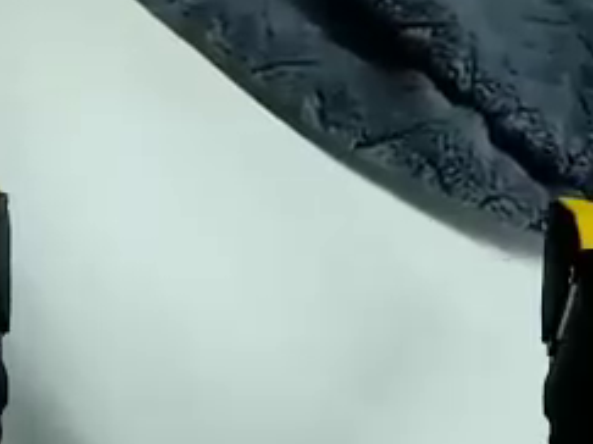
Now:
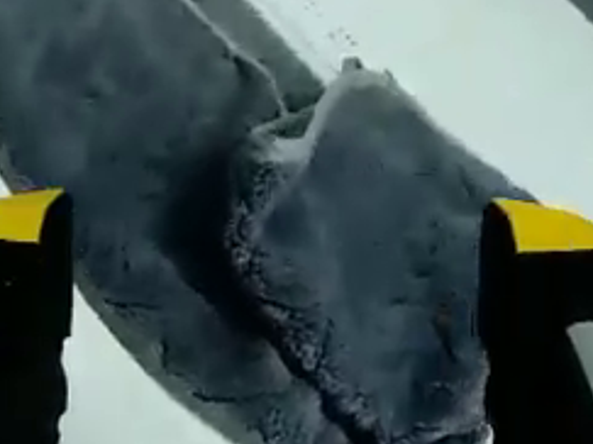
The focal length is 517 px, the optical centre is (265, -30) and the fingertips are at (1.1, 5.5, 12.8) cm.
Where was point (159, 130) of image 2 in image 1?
out of view
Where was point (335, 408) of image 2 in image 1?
[503, 130]
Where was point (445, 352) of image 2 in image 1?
out of view
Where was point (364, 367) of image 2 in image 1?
[520, 79]
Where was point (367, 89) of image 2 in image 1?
out of view
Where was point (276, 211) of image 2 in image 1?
out of view
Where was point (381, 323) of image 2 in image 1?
[525, 36]
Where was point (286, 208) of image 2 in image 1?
out of view
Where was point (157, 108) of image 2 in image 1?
out of view
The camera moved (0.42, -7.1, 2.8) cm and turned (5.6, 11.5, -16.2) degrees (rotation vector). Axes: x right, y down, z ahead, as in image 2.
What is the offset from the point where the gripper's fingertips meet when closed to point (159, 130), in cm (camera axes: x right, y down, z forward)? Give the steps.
Same point in image 1: out of view, so can't triangulate
Depth by eye ≈ 21.9 cm
Right of the camera ≈ -4.7 cm
Down from the camera ≈ 7.1 cm
Offset = (right, down, depth) - fingertips = (-4.7, 7.1, 21.9) - (1.1, 5.5, 12.8) = (-5.8, 1.6, 9.1) cm
Would the fingertips close on that exact spot? no
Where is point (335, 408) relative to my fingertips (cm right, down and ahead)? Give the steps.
Same point in image 1: (503, 130)
Lens distortion: too large to triangulate
Depth by eye ≈ 13.5 cm
Right of the camera ≈ 2.5 cm
Down from the camera ≈ 15.8 cm
Offset = (right, down, depth) - fingertips = (2.5, 15.8, 13.5) - (1.1, 5.5, 12.8) = (1.4, 10.3, 0.7) cm
Would the fingertips close on that exact spot? no
